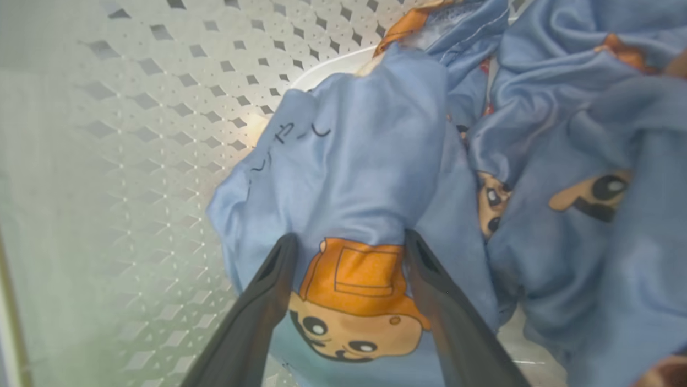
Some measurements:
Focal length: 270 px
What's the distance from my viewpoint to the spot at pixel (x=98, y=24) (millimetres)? 86
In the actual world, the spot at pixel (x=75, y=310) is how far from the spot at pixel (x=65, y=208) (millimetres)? 38
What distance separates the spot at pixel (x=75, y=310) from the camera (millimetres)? 93
